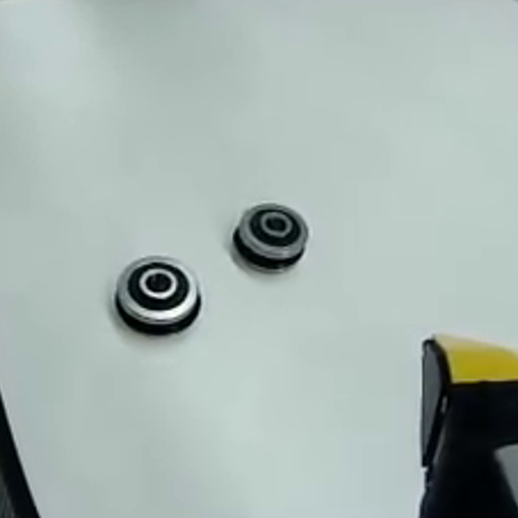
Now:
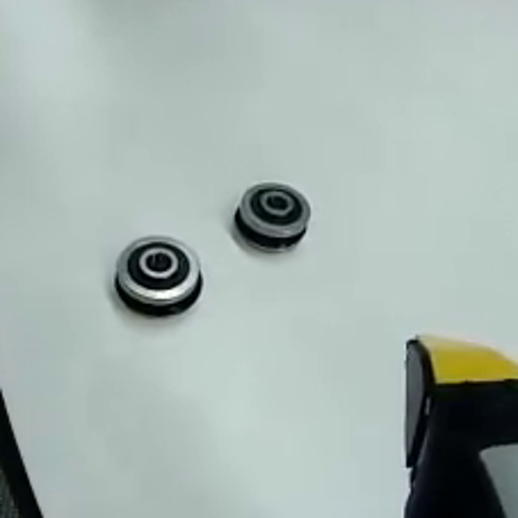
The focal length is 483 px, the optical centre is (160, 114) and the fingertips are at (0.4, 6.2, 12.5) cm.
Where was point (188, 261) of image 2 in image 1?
[187, 281]
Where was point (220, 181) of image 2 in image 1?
[219, 197]
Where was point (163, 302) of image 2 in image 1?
[162, 322]
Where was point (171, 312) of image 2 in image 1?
[171, 331]
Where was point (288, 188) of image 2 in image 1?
[287, 209]
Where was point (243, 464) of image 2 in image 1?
[239, 479]
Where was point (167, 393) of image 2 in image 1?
[166, 409]
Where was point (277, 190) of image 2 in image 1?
[276, 211]
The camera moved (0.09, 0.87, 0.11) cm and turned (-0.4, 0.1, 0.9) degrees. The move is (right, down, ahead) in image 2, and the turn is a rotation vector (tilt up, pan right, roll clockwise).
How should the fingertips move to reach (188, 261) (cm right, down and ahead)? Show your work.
Match in image 1: (187, 281)
Lens distortion: too large to triangulate
Depth ≈ 23.5 cm
Right of the camera ≈ 1.4 cm
Down from the camera ≈ 7.4 cm
Offset = (right, down, depth) − fingertips = (1.4, 7.4, 23.5) − (0.4, 6.2, 12.5) = (1.0, 1.2, 11.0) cm
Between the fingers? no
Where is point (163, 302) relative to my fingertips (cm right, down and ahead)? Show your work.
Match in image 1: (162, 322)
Lens distortion: too large to triangulate
Depth ≈ 21.7 cm
Right of the camera ≈ 0.1 cm
Down from the camera ≈ 8.9 cm
Offset = (right, down, depth) − fingertips = (0.1, 8.9, 21.7) − (0.4, 6.2, 12.5) = (-0.3, 2.7, 9.2) cm
Between the fingers? no
